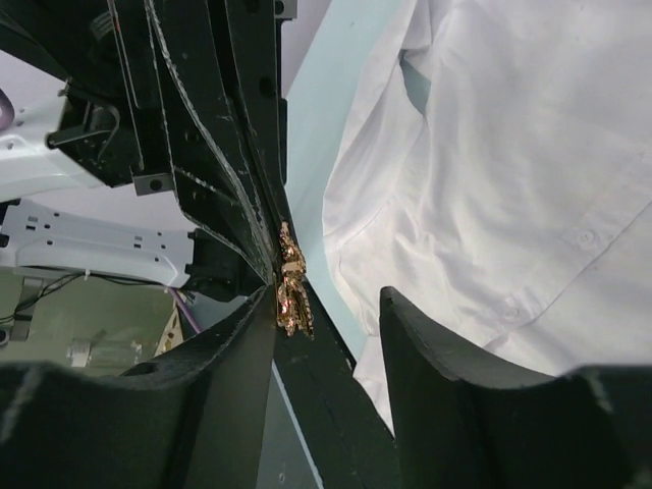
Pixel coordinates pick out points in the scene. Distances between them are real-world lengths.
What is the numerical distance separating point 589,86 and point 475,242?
147 mm

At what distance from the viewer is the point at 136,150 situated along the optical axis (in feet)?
0.882

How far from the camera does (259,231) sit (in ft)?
0.509

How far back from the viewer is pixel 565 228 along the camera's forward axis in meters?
0.293

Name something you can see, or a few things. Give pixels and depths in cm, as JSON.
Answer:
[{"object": "brooch", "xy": [290, 286], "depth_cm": 15.5}]

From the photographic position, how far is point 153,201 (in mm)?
782

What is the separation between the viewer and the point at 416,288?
39.1cm

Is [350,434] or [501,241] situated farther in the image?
[350,434]

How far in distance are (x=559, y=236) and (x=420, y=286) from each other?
0.436 feet

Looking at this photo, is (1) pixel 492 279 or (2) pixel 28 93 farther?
(2) pixel 28 93

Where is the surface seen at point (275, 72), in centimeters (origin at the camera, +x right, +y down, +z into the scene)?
(-2.3, -7.2, 16.5)

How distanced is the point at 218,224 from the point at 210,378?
0.419ft

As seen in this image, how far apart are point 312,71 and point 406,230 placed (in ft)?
1.285

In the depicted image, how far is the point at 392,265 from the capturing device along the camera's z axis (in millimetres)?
419

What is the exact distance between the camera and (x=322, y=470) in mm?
449

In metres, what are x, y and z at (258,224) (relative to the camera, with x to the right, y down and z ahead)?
(-0.028, -0.009, 0.155)

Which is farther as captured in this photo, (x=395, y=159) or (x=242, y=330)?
(x=395, y=159)

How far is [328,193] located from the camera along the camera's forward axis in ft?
1.649
